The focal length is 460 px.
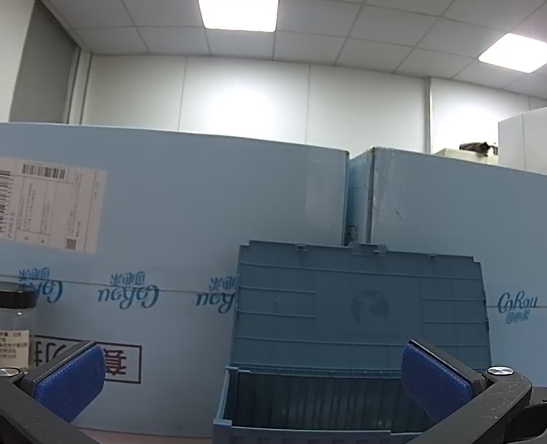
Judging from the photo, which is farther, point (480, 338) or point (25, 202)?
point (25, 202)

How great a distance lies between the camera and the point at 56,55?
3383mm

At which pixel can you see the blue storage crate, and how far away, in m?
(324, 413), 0.304 m

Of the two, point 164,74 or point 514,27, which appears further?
point 164,74

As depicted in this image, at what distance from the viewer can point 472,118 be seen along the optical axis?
4.097 metres

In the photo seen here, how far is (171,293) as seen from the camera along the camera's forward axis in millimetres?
378

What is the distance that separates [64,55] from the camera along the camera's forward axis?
11.577ft

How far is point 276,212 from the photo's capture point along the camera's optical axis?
0.395 meters

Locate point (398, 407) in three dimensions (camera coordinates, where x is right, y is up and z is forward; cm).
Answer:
(9.3, -13.5, 30.6)

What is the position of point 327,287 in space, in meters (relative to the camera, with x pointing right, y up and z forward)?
(0.041, -0.049, 0.338)

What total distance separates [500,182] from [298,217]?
20.3cm

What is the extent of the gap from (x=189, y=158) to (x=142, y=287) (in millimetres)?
117

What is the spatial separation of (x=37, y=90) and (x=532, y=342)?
3.640 metres

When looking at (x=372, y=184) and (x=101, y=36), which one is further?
(x=101, y=36)

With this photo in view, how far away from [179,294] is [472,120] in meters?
4.366

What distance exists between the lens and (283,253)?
1.141 feet

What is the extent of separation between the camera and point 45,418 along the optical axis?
2.79 inches

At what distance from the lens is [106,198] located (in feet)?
1.213
